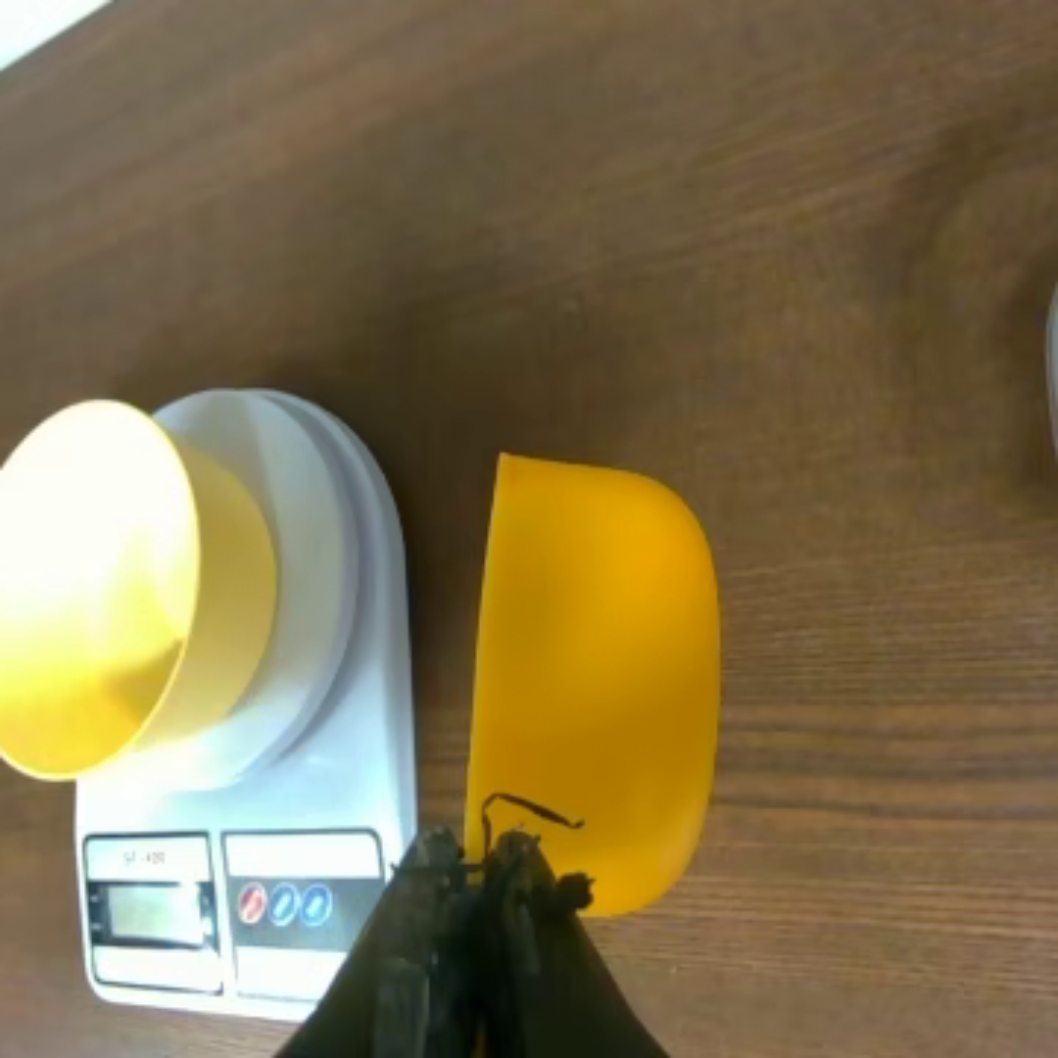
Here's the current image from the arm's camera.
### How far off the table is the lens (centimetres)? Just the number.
27.5

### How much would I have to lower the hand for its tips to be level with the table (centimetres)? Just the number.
18.9

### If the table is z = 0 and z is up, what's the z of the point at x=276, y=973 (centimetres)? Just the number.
1.6

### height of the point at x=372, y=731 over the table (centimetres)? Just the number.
2.3

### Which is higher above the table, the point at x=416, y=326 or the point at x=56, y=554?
point at x=56, y=554

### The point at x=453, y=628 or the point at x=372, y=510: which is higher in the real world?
point at x=372, y=510

